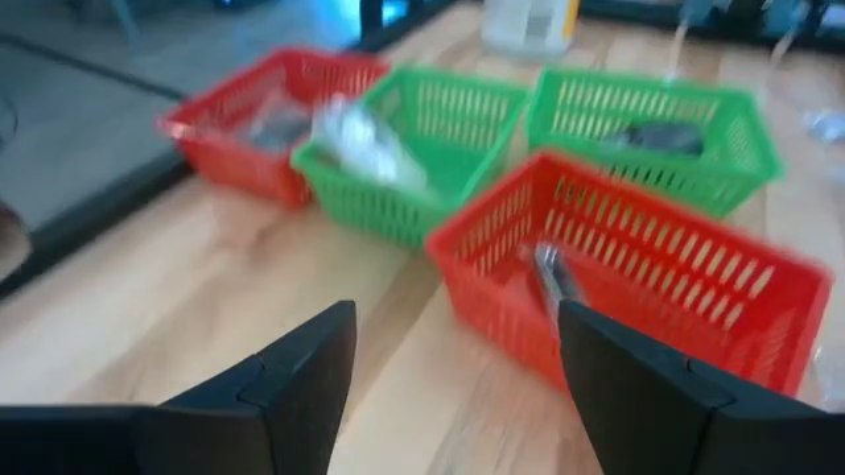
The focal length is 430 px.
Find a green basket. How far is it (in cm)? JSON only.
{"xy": [588, 103], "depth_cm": 35.3}
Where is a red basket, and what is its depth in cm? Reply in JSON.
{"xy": [717, 294], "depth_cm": 22.6}
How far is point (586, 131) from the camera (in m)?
0.365
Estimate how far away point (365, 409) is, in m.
0.210
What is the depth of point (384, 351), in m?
0.232
